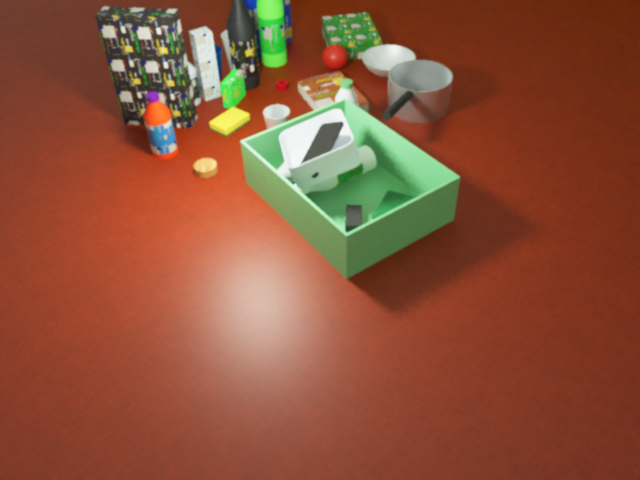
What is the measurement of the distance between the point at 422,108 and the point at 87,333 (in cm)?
99.7

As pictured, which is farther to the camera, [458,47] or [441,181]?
[458,47]

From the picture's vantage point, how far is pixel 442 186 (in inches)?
52.91

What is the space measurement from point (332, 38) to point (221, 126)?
51.3 centimetres

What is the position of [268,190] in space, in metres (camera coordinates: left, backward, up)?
(0.117, -1.469, 0.112)

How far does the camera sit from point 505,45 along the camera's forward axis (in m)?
2.03

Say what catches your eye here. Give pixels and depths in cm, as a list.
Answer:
- bottle [160,127]: 158.2 cm
- pot [418,101]: 168.6 cm

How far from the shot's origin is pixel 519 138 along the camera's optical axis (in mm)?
1666

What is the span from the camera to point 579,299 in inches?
49.86

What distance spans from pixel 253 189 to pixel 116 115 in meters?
0.53

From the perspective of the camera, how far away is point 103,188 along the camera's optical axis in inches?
61.60

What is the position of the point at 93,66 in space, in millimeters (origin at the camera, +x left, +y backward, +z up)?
(702, -2012, 538)

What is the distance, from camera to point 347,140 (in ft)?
4.89

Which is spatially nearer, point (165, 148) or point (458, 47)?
point (165, 148)

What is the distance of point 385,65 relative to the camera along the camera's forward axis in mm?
1955

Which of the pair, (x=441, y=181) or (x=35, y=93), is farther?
(x=35, y=93)

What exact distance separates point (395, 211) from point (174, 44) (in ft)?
2.35

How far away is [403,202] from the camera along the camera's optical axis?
1.45 metres
